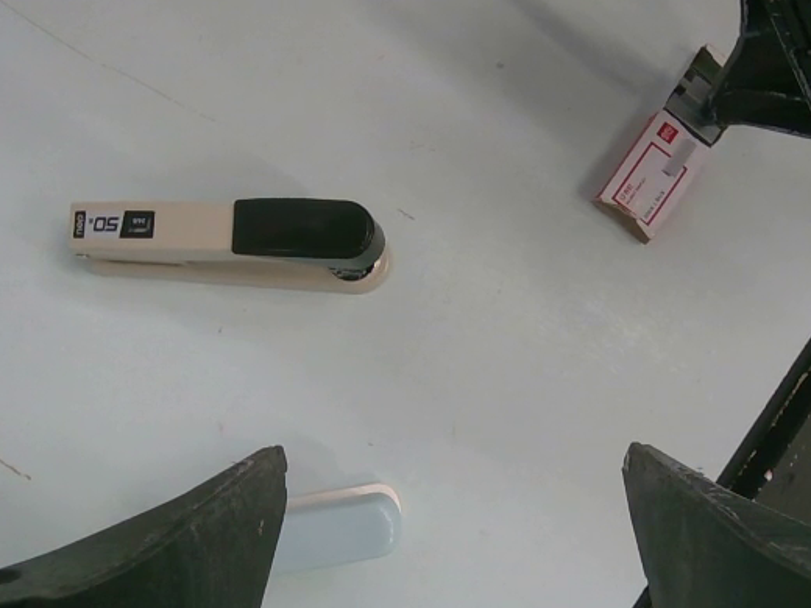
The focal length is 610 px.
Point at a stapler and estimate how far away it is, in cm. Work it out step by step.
Location: (301, 245)
Edge pixels: (72, 226), (386, 250)
Size in pixels = sqrt((386 - 72)^2 + (250 - 226)^2) = 315 px
Physical size ≈ 14.6 cm
Depth = focal length * physical size / size in pixels = 610 * 14.6 / 315 = 28.3 cm
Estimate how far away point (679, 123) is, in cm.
34.6
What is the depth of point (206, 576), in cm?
10.5
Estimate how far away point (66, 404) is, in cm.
30.4
